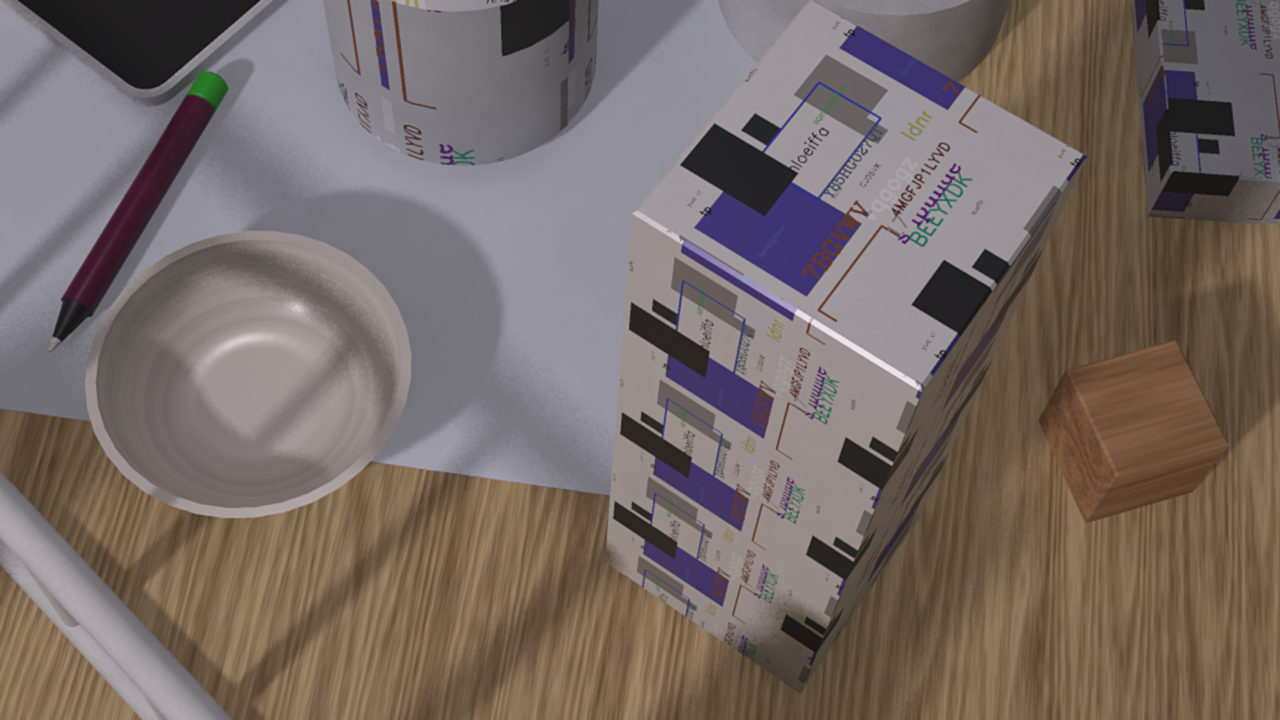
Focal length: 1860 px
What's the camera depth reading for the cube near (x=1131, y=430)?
approx. 20.7 in

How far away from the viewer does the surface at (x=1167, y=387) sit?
approx. 20.9 in

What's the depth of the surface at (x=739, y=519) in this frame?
approx. 17.8 in

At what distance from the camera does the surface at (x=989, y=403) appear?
approx. 22.3 in

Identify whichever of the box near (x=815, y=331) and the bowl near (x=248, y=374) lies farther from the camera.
the bowl

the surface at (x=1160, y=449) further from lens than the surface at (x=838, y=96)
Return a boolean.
true

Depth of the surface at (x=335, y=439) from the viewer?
approx. 21.5 in

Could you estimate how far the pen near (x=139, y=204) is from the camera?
approx. 22.6 in

